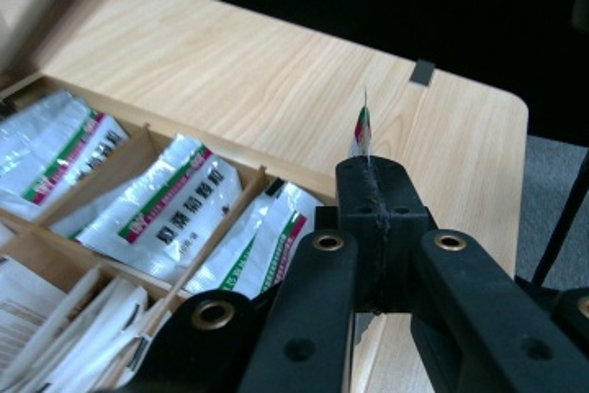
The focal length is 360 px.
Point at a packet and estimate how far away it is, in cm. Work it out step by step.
Location: (149, 231)
Edges: (122, 261), (223, 161)
Size in pixels = √((223 − 122)² + (261 − 161)²) = 142 px
Actual size ≈ 6.4 cm
Distance from the camera = focal length × actual size / size in pixels = 360 × 6.4 / 142 = 16.2 cm
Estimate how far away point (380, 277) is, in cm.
8.8
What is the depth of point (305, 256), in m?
0.075
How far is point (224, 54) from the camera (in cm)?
36.7
